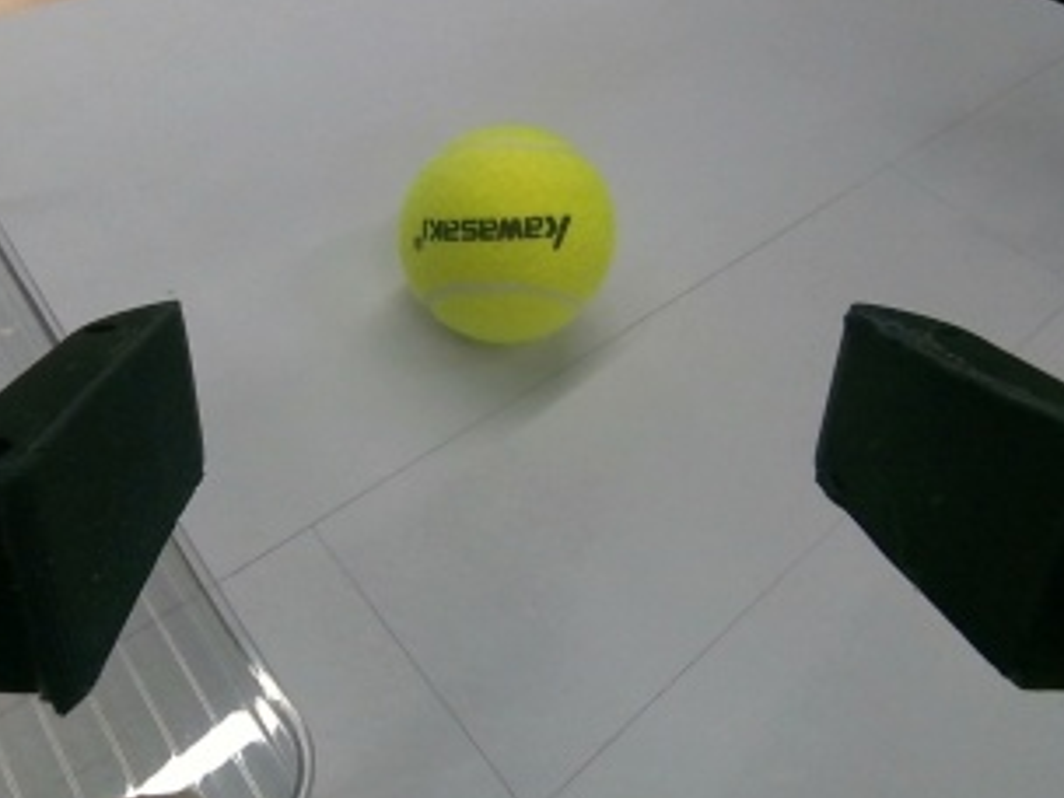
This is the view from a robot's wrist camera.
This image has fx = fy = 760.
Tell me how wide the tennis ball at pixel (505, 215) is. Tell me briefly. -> Something like 2.5 inches.
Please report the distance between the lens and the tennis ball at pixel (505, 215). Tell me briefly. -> Close to 8.2 inches.
